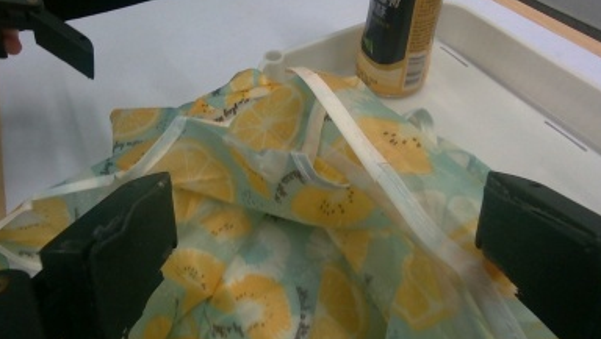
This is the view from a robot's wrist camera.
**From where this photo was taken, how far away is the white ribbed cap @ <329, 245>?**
No white ribbed cap in view, so I can't say.

